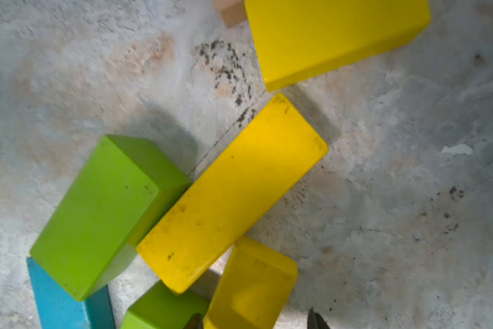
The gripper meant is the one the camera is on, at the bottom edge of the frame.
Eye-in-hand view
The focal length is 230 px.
<question>Question for the scene: gripper goes 0.4 inches ahead in its facing direction — is the yellow block at (277, 147) still beyond it?</question>
<answer>Yes.</answer>
<question>In this image, how far are the gripper's fingertips from the blue block at (78, 328) in inches? Digits only.</question>
<answer>3.5</answer>
<question>Check whether the yellow block at (277, 147) lies right of the TCP.</question>
<answer>Yes.</answer>
<question>Looking through the wrist camera, do I go up or down to face the yellow block at (277, 147) head-on?</question>
<answer>up</answer>
